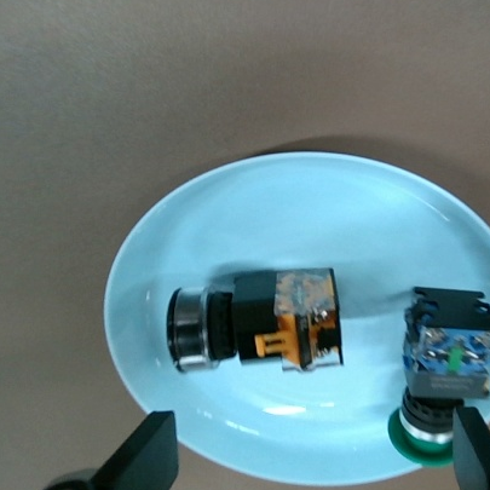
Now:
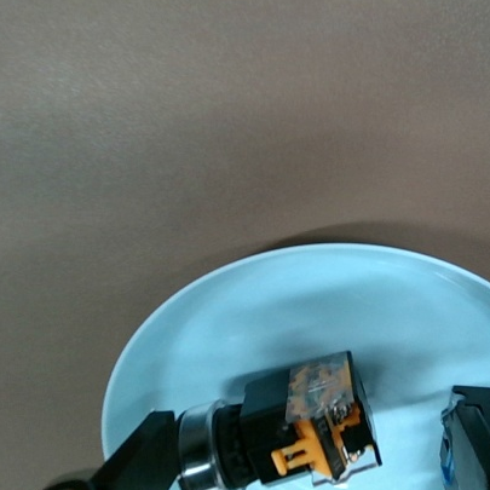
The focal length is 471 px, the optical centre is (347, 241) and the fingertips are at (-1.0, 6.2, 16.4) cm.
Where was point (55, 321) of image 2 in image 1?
[55, 226]
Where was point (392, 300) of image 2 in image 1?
[365, 210]
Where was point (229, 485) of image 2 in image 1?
[212, 357]
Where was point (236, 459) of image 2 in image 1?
[223, 339]
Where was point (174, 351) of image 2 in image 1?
[167, 247]
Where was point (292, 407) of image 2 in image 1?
[279, 303]
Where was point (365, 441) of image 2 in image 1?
[334, 342]
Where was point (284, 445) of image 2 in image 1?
[267, 332]
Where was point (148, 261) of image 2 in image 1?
[138, 171]
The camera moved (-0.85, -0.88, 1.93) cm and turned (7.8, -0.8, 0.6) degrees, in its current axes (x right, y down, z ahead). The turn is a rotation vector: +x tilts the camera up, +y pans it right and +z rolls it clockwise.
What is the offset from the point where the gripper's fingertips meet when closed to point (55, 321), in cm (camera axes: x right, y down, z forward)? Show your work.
Same point in image 1: (55, 226)
Lens distortion: small
Without the rotation = (55, 226) rotated by (-7.8, 0.8, -0.6) degrees = (63, 293)
Disparity in y = 293 − 321 = -28 px
Pixels from centre = 293 − 241 = 52 px
Depth = (focal length × move down − pixels from centre × move ahead) ÷ disparity = (471 × (-0.88) − 52 × 1.93) ÷ (-28) = (-414.48 − 100.36) ÷ (-28) = -514.84 ÷ (-28) = 18.4 cm
Right of the camera ≈ -11.6 cm
Down from the camera ≈ 3.2 cm
From the fingertips = (right, down, depth) − fingertips = (-11.6, 3.2, 18.4) − (-1.0, 6.2, 16.4) = (-10.6, -3.0, 2.0) cm
Would the fingertips close on that exact spot? no
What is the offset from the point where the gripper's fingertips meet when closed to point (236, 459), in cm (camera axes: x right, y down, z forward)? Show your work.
Same point in image 1: (223, 339)
Lens distortion: small
Without the rotation = (223, 339) rotated by (-7.8, 0.8, -0.6) degrees = (227, 409)
Disparity in y = 409 − 459 = -50 px
Pixels from centre = 409 − 241 = 168 px
Depth = (focal length × move down − pixels from centre × move ahead) ÷ disparity = (471 × (-0.88) − 168 × 1.93) ÷ (-50) = (-414.48 − 324.24) ÷ (-50) = -738.72 ÷ (-50) = 14.8 cm
Right of the camera = (x − centre x) × depth ÷ focal length = (236 − 347) × 14.8 ÷ 471 = -3.5 cm
Down from the camera = (y − centre y) × depth ÷ focal length = (459 − 241) × 14.8 ÷ 471 = 6.9 cm
From the fingertips = (right, down, depth) − fingertips = (-3.5, 6.9, 14.8) − (-1.0, 6.2, 16.4) = (-2.5, 0.7, -1.6) cm
Would the fingertips close on that exact spot? maybe
